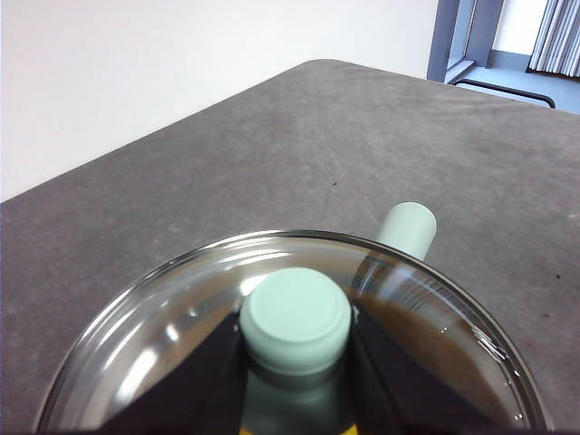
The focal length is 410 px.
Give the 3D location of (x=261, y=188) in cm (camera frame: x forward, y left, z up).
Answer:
(48.7, 4.2, 3.4)

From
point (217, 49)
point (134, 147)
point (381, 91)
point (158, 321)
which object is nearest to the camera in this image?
point (158, 321)

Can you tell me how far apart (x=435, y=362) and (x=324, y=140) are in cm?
45.3

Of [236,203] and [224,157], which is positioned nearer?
[236,203]

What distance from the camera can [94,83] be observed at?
513mm

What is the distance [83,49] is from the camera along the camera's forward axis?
19.25 inches

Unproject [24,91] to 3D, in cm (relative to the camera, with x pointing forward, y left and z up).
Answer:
(45.6, 30.0, 14.0)

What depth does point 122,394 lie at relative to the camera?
14.9cm

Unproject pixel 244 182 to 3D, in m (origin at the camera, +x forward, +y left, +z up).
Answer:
(0.498, 0.064, 0.043)

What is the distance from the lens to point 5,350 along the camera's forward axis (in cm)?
32.2

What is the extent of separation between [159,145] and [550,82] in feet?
9.498

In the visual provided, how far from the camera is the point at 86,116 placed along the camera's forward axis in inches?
20.45

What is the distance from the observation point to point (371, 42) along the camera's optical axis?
3.288 ft

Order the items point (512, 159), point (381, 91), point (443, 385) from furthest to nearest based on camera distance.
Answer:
point (381, 91)
point (512, 159)
point (443, 385)

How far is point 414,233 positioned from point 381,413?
16.7 centimetres

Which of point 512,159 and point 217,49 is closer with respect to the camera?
point 512,159

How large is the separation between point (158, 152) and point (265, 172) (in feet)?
0.510

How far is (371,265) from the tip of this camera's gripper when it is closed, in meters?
0.064

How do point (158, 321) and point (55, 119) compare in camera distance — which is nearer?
point (158, 321)

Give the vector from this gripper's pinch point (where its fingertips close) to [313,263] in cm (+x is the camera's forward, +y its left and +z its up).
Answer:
(5.7, -0.6, 1.0)

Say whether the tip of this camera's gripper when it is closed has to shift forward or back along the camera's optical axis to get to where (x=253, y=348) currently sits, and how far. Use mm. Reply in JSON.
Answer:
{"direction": "back", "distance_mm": 19}

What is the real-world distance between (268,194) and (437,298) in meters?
0.330

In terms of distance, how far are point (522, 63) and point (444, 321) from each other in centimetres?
322.4

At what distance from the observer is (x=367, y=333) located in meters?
0.107

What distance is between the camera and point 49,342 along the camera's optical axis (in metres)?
0.327

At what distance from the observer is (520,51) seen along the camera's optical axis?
9.116 ft

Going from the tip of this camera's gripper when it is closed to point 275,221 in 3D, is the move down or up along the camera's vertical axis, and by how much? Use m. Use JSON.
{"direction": "up", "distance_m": 0.026}
